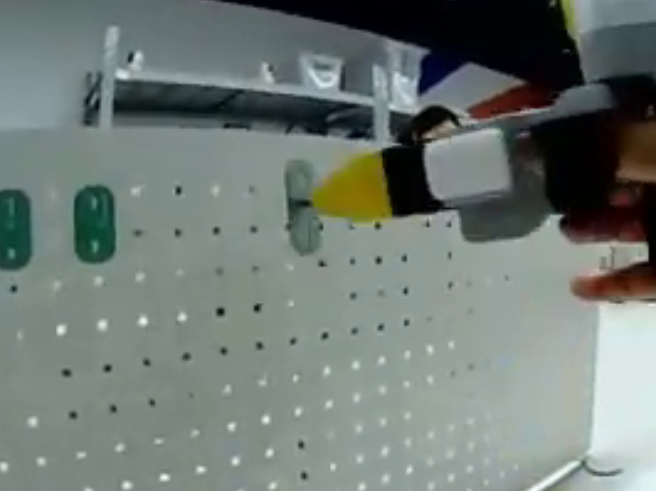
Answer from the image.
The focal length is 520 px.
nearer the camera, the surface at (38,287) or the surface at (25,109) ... the surface at (38,287)
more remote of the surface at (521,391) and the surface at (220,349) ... the surface at (521,391)
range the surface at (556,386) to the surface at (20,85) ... 112 in
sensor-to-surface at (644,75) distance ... 5 in
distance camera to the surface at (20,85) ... 93 in
